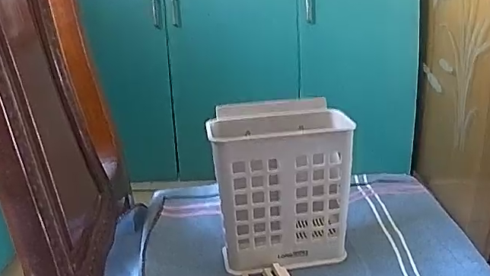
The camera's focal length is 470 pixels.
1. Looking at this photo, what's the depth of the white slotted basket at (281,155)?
roughly 0.441 meters
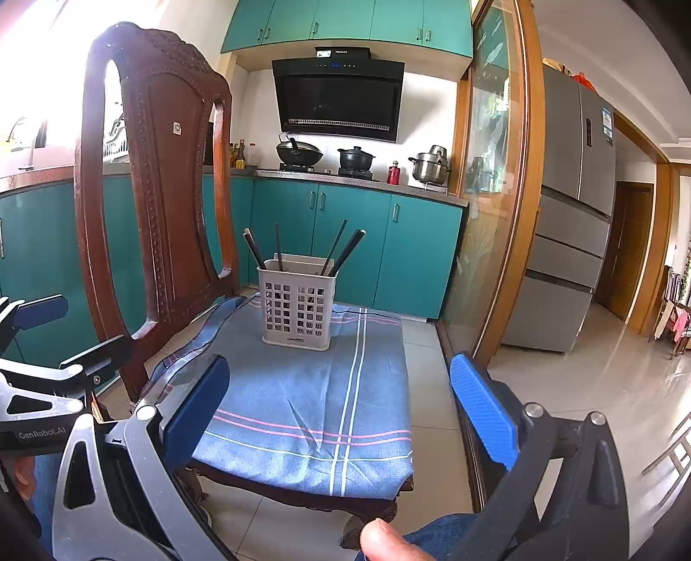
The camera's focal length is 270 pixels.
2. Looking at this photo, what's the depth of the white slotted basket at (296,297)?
roughly 0.471 meters
